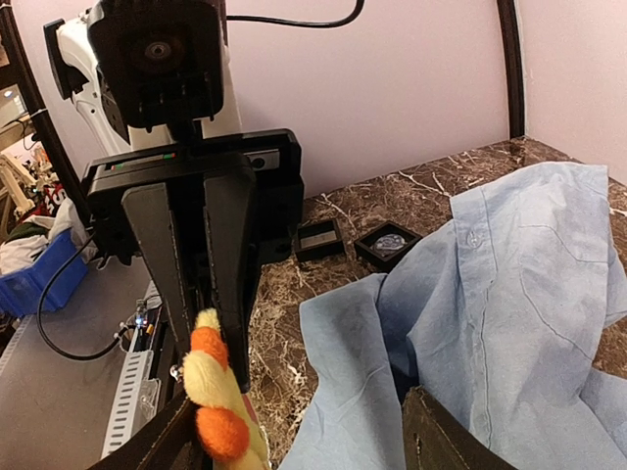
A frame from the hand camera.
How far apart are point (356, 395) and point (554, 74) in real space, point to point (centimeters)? around 72 cm
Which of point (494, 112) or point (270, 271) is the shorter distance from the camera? point (270, 271)
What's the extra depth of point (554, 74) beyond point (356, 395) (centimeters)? around 28 cm
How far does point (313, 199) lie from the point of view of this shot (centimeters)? around 64 cm
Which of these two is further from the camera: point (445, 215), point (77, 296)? point (77, 296)
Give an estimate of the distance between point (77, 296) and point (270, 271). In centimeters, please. around 43 cm
